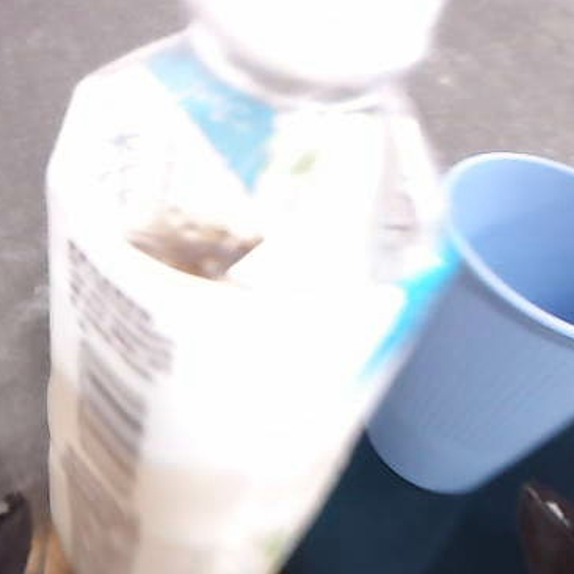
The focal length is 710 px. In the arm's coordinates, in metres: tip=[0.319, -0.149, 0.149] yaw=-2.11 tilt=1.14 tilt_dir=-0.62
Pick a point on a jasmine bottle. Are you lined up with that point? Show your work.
Jasmine bottle: at (220, 353)
Where the gripper would land if it went straight down: (282, 509)
Gap right in the picture ≈ -0.015 m
Gap up in the picture ≈ 0.000 m
Picture right, in the arm's axes = (cos(yaw), sin(yaw)) = (cos(-2.11), sin(-2.11)) = (-0.513, -0.858)
Picture up, in the arm's axes = (-sin(yaw), cos(yaw)) = (0.858, -0.513)
Move = gap right * picture right + gap up * picture up = -0.015 * (-0.513, -0.858) + 0.000 * (0.858, -0.513) = (0.008, 0.013) m
New position = tip + move = (0.319, -0.149) + (0.008, 0.013) = (0.327, -0.136) m
Length of the move = sqrt(0.008^2 + 0.013^2) = 0.015 m
Lined up (within 0.02 m)? 0.015 < 0.02, so yes
